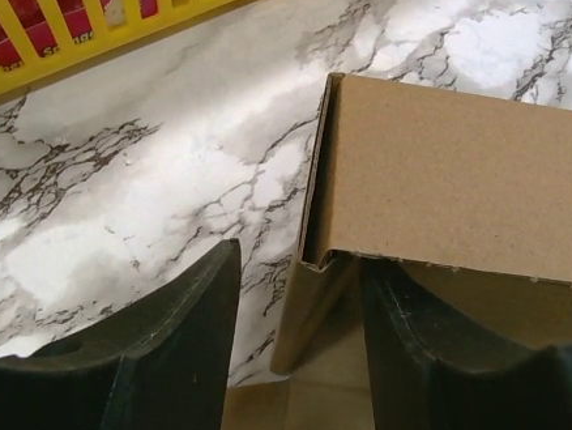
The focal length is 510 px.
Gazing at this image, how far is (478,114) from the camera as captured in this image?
4.72 inches

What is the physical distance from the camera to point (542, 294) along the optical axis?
0.361ft

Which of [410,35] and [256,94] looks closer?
[256,94]

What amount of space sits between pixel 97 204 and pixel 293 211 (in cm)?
7.5

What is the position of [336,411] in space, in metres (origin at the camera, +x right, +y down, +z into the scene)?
(0.017, 0.065, 0.173)

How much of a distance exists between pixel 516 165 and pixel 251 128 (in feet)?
0.430

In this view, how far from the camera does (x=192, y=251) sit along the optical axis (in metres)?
0.196

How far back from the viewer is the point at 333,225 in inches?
3.89

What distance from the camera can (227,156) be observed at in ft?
0.701

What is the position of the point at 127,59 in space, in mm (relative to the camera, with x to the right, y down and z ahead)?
(-71, -70, 232)

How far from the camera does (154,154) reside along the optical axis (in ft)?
0.696

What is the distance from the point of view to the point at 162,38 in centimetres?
23.8

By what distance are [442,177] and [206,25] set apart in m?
0.175

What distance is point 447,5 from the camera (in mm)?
260

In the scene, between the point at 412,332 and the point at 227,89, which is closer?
the point at 412,332

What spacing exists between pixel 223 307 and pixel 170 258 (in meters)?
0.079

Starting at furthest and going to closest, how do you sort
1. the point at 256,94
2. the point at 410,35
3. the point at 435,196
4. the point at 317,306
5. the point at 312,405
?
the point at 410,35 > the point at 256,94 > the point at 312,405 > the point at 317,306 > the point at 435,196

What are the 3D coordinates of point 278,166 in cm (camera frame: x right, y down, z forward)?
(-0.3, -2.0, 21.3)

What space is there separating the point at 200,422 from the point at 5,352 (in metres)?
0.110

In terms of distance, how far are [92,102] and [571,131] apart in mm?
185

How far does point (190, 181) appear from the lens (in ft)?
0.682

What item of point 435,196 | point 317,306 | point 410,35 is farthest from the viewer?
point 410,35

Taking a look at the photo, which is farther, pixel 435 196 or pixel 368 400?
pixel 368 400
